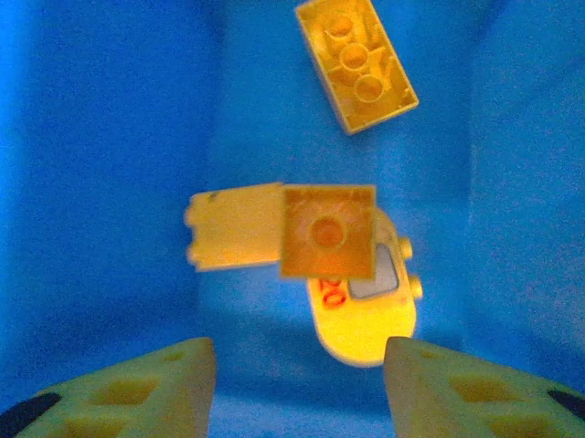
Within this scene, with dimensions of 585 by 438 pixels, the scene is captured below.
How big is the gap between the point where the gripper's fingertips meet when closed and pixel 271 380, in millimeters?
89

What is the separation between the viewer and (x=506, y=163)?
0.442ft

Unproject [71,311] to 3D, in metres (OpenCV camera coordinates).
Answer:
(-0.057, 0.023, 0.092)

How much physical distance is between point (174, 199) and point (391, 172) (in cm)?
10.0

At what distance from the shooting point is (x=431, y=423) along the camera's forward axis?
0.06m

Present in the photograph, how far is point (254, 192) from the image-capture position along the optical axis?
145mm

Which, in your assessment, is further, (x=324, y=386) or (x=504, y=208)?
(x=324, y=386)

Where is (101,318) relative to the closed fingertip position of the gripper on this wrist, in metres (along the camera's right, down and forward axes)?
(-0.057, -0.007, 0.010)

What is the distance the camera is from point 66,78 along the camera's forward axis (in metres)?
0.09

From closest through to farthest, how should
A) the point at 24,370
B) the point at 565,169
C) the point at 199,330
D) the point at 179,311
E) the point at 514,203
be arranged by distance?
the point at 24,370, the point at 565,169, the point at 514,203, the point at 179,311, the point at 199,330

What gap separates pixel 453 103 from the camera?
0.17 metres

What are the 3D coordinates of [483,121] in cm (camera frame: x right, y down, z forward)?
(8.4, -4.5, 15.8)

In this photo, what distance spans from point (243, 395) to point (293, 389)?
25 mm

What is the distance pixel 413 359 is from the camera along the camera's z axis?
7.5 cm

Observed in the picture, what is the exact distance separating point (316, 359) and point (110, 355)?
0.09 m

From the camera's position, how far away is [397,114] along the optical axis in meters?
0.16

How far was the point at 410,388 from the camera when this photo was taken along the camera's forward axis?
74 mm

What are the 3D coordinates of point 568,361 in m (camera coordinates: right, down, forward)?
(0.072, 0.037, 0.093)

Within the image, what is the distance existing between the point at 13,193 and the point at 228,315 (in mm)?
116

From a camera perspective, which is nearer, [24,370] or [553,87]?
[24,370]

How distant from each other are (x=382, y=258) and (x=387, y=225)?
0.043 feet

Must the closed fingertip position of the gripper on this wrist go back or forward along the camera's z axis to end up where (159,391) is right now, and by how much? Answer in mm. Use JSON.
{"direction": "back", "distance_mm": 29}

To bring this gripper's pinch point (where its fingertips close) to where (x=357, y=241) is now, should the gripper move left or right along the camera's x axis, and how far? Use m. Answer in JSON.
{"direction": "right", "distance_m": 0.020}

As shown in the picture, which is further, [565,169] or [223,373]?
[223,373]

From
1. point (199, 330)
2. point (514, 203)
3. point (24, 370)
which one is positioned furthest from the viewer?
point (199, 330)

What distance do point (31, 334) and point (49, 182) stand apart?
0.04 metres

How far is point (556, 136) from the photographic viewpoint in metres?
0.11
